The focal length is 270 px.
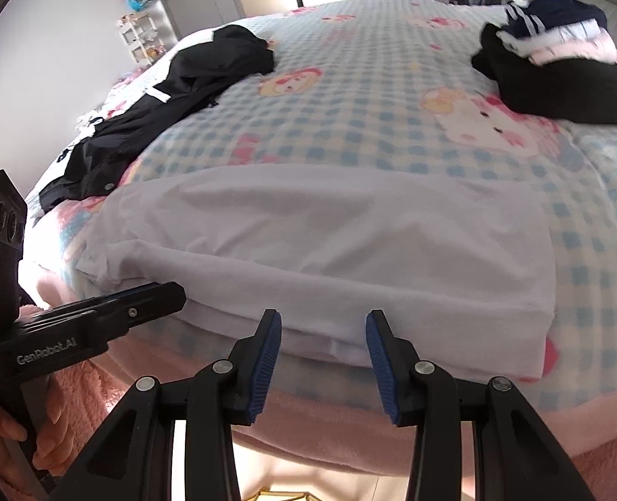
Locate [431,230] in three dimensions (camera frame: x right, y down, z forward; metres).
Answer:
(0.066, -0.011, 0.132)

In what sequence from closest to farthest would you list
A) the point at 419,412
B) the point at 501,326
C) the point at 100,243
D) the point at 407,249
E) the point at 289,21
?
the point at 419,412
the point at 501,326
the point at 407,249
the point at 100,243
the point at 289,21

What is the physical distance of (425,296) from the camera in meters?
0.118

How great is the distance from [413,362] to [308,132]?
0.778 feet

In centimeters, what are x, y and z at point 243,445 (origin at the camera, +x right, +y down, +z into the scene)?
(-5.3, 15.2, 16.2)

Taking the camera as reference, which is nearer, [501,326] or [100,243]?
[501,326]

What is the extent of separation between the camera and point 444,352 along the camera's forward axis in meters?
0.108

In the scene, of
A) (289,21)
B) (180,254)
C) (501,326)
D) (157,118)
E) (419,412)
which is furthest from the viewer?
(289,21)

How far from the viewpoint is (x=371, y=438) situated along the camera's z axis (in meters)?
0.119

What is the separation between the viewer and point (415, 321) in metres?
0.115

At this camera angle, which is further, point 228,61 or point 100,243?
point 228,61

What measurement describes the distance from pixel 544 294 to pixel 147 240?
266 millimetres

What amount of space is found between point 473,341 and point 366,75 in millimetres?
373

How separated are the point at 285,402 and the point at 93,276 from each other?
20.0 centimetres

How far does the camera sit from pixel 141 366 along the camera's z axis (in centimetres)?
16.8

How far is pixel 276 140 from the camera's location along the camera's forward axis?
0.843 ft

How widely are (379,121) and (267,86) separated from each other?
0.779ft

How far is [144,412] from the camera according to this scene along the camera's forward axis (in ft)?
0.174

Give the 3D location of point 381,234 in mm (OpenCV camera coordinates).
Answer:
(39, -9, 139)

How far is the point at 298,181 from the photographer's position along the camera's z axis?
0.170 meters

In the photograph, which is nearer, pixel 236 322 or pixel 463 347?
pixel 463 347

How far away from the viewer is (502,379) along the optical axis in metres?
0.060

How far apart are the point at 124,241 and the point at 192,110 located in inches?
11.29
